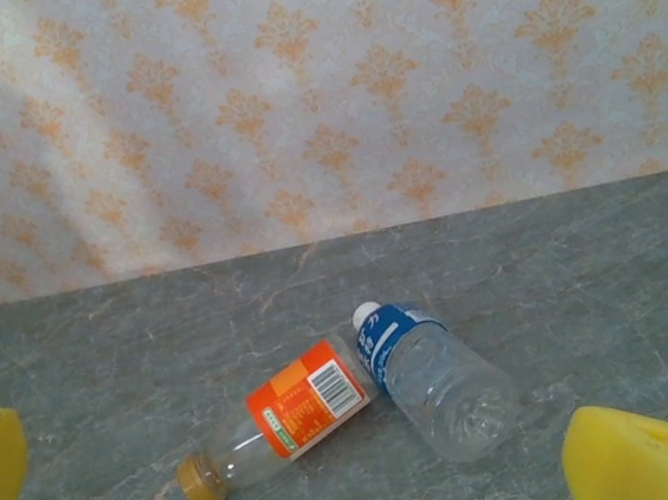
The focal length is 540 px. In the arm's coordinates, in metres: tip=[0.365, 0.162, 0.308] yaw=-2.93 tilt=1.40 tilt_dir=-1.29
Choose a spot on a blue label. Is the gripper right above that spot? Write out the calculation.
Blue label: pixel (383, 329)
Spot straight below the gripper: below the image
Gap right in the image ≈ -0.020 m
Gap up in the image ≈ 0.221 m
Image right, in the arm's axes = (cos(yaw), sin(yaw)) = (cos(-2.93), sin(-2.93)) = (-0.978, -0.210)
Image up, in the arm's axes = (-sin(yaw), cos(yaw)) = (0.210, -0.978)
Move = gap right × image right + gap up × image up = -0.020 × (-0.978, -0.210) + 0.221 × (0.210, -0.978) = (0.066, -0.212) m
New position = tip + move = (0.365, 0.162) + (0.066, -0.212) = (0.431, -0.050) m
Length of the move = √(0.066² + (-0.212)²) = 0.222 m
Lined up (within 0.02 m)? 0.222 ≥ 0.02, so no
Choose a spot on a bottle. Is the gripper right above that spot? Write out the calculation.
Bottle: pixel (460, 400)
Spot straight below the gripper: below the image
Gap right in the image ≈ 0.019 m
Gap up in the image ≈ 0.145 m
Image right, in the arm's axes = (cos(yaw), sin(yaw)) = (cos(-2.93), sin(-2.93)) = (-0.978, -0.210)
Image up, in the arm's axes = (-sin(yaw), cos(yaw)) = (0.210, -0.978)
Move = gap right × image right + gap up × image up = 0.019 × (-0.978, -0.210) + 0.145 × (0.210, -0.978) = (0.012, -0.146) m
New position = tip + move = (0.365, 0.162) + (0.012, -0.146) = (0.377, 0.016) m
Length of the move = √(0.012² + (-0.146)²) = 0.146 m
Lined up (within 0.02 m)? 0.146 ≥ 0.02, so no
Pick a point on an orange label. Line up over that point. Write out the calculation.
Orange label: pixel (315, 393)
Spot straight below the gripper: below the image
Gap right in the image ≈ -0.078 m
Gap up in the image ≈ 0.186 m
Image right, in the arm's axes = (cos(yaw), sin(yaw)) = (cos(-2.93), sin(-2.93)) = (-0.978, -0.210)
Image up, in the arm's axes = (-sin(yaw), cos(yaw)) = (0.210, -0.978)
Move = gap right × image right + gap up × image up = -0.078 × (-0.978, -0.210) + 0.186 × (0.210, -0.978) = (0.115, -0.166) m
New position = tip + move = (0.365, 0.162) + (0.115, -0.166) = (0.480, -0.004) m
Length of the move = √(0.115² + (-0.166)²) = 0.202 m
Lined up before the move (within 0.02 m)? 0.202 ≥ 0.02, so no
